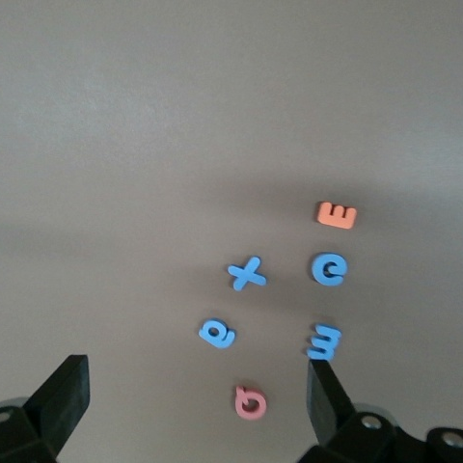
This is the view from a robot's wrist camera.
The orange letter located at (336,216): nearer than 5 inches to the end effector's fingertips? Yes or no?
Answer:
no
